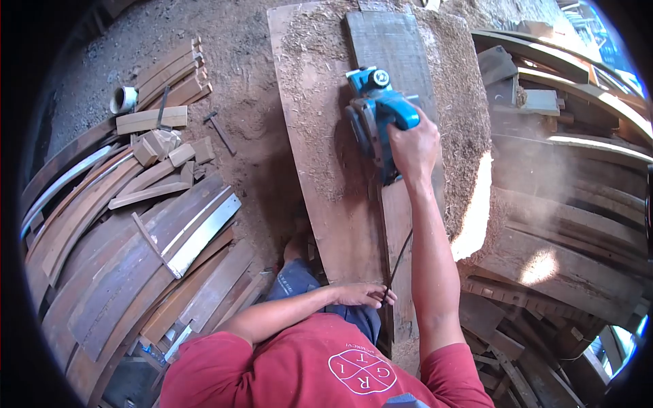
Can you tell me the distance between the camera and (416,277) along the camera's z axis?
34.7cm

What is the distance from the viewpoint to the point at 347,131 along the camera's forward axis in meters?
0.474

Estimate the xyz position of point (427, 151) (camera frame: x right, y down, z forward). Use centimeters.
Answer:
(13.8, -9.8, 30.8)

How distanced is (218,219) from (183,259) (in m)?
0.303

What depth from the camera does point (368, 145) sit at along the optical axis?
0.400 m

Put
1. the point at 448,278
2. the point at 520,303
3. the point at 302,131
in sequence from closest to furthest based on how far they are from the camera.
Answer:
1. the point at 448,278
2. the point at 302,131
3. the point at 520,303

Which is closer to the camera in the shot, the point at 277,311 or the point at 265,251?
the point at 277,311

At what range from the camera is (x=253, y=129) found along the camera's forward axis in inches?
40.14

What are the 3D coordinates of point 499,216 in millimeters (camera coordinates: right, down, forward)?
(802, 19, 851)

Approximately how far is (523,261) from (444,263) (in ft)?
3.061

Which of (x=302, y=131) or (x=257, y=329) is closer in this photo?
(x=257, y=329)

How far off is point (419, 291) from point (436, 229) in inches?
4.51

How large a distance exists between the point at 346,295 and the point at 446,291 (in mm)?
255

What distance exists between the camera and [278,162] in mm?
1160

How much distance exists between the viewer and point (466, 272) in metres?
1.128

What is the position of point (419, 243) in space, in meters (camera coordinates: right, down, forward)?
(0.130, 0.053, 0.333)

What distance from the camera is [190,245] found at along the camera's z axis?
0.789 meters

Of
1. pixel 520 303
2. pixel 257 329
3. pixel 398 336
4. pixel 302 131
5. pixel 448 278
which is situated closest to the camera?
pixel 448 278

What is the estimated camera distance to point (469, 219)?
24.51 inches

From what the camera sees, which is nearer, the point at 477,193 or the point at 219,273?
the point at 477,193

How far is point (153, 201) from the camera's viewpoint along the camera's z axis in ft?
2.261

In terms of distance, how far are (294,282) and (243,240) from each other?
2.419 ft

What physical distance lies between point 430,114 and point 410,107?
0.196 metres
